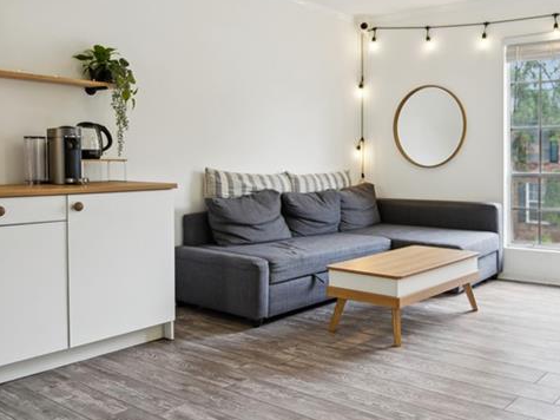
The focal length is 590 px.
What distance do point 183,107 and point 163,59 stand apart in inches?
15.4

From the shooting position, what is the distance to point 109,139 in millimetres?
4153

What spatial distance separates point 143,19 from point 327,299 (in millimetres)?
2484

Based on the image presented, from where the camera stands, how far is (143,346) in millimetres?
3778

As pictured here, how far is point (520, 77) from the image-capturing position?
525 cm

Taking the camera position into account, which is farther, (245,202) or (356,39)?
(356,39)

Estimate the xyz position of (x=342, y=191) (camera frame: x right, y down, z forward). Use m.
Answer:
(0.61, -0.18, 5.65)

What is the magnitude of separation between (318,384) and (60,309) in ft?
4.65

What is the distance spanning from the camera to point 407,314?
14.0 ft

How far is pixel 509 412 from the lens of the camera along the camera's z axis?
99.7 inches

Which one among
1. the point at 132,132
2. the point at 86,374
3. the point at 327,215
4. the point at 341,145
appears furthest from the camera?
the point at 341,145

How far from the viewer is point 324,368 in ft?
10.6

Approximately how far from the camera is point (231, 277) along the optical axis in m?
4.13

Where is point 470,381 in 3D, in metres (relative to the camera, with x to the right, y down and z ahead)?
(0.96, 0.86, 2.91)

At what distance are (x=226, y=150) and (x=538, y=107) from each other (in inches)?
112

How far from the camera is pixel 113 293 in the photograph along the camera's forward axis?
11.8 ft

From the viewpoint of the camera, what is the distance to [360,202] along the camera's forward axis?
224 inches

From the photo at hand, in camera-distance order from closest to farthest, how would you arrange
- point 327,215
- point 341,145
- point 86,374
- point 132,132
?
1. point 86,374
2. point 132,132
3. point 327,215
4. point 341,145

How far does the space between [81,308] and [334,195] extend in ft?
8.66

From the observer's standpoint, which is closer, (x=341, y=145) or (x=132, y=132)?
(x=132, y=132)

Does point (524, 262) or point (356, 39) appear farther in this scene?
point (356, 39)

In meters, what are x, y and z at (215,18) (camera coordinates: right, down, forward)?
(-0.51, -1.58, 4.92)

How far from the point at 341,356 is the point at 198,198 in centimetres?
201
